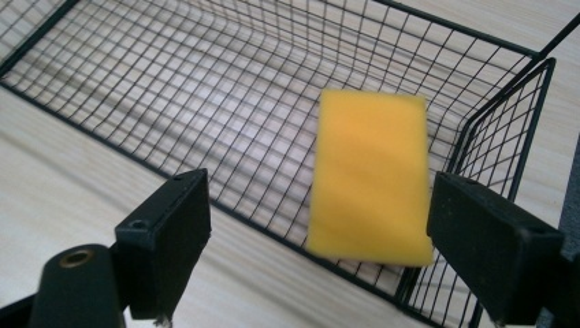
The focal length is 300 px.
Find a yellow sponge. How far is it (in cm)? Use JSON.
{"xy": [370, 178], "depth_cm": 17.7}
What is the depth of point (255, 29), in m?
0.26
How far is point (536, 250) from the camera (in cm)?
6.0
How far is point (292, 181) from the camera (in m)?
0.21
